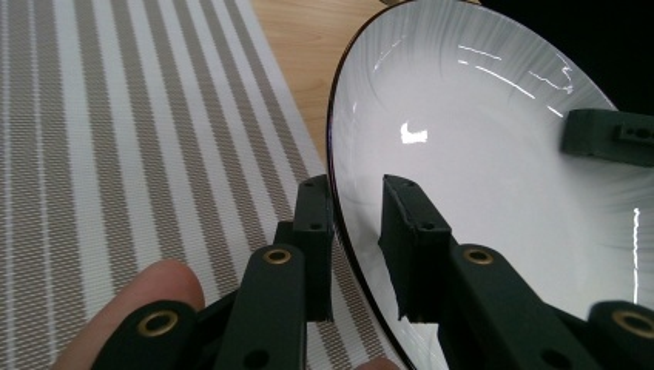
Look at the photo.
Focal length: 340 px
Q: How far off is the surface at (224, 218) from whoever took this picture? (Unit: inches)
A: 7.7 inches
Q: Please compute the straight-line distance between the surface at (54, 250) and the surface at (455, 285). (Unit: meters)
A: 0.176 meters
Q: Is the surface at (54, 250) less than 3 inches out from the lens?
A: No
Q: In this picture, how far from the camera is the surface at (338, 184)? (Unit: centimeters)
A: 9.8 centimeters
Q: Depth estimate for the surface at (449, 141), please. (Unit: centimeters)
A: 17.3 centimeters
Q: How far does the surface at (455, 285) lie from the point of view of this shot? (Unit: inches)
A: 2.6 inches
